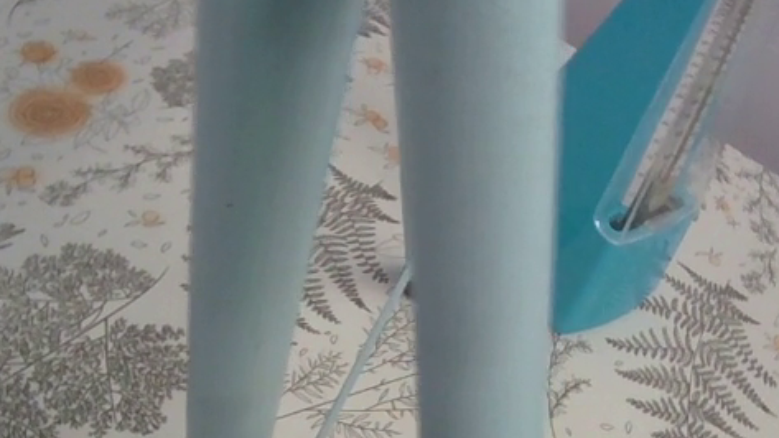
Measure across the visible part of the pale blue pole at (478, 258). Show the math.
Real span ~ 1.5 cm
Endpoints: (408, 255), (551, 262)
Apparent span = sqrt((551 - 408)**2 + (262 - 255)**2) = 143 px
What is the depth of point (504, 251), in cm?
7.0
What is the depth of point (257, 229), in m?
0.10
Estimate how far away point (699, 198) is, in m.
0.40
